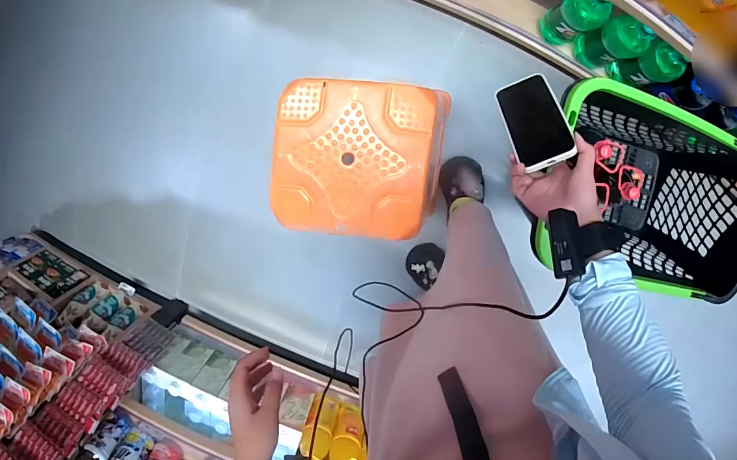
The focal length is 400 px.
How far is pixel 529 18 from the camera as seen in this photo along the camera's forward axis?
2.915ft

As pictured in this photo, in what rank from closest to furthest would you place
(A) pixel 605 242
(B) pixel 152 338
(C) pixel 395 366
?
(A) pixel 605 242
(C) pixel 395 366
(B) pixel 152 338

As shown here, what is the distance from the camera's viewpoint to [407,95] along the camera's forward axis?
2.217ft

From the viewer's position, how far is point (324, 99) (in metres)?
0.690

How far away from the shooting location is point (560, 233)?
1.211ft

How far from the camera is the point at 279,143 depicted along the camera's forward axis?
72.0cm

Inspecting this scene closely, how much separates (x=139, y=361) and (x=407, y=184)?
89.1 cm

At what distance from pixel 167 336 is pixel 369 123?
3.140ft

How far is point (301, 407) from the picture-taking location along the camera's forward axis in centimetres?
112.6

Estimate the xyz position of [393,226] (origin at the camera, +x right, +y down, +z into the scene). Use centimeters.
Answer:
(4.7, -0.7, 74.3)

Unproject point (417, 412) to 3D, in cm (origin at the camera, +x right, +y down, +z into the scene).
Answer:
(6.8, 27.7, 55.7)

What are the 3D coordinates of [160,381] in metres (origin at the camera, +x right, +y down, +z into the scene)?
(-0.665, 0.427, 1.048)

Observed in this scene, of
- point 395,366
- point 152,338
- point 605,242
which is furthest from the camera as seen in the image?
point 152,338

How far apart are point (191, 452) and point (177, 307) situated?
1.912 feet

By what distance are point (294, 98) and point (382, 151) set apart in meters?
0.193

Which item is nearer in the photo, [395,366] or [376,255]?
[395,366]

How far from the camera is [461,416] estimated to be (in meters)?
0.471

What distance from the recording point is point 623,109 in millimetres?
686

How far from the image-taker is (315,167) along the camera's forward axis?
720mm

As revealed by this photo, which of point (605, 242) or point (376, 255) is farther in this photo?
point (376, 255)

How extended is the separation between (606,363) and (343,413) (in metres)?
1.040

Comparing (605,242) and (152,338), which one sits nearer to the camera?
(605,242)

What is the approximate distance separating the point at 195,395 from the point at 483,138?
45.41 inches
